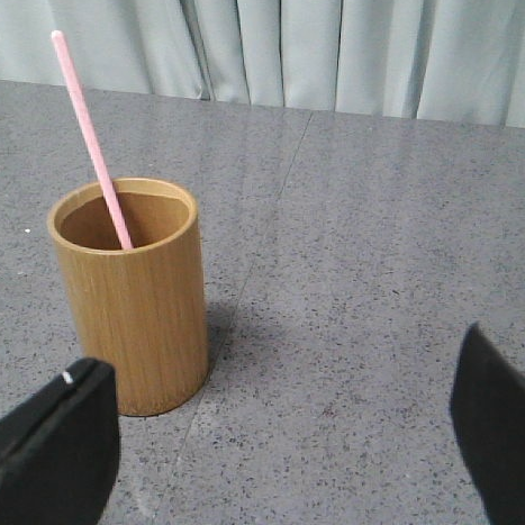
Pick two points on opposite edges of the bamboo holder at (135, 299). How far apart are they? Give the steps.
True span ≈ 7.7 cm
Opposite edges: (72, 313), (203, 276)
Apparent span = √((203 - 72)² + (313 - 276)²) = 136 px
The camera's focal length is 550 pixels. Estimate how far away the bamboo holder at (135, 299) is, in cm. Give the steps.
Depth = focal length × true span / apparent span = 550 × 7.7 / 136 = 31.1 cm
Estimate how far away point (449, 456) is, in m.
0.335
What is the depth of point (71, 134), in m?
0.693
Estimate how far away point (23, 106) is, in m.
0.763
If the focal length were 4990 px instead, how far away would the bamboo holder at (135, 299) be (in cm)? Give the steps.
Depth = focal length × true span / apparent span = 4990 × 7.7 / 136 = 282.5 cm
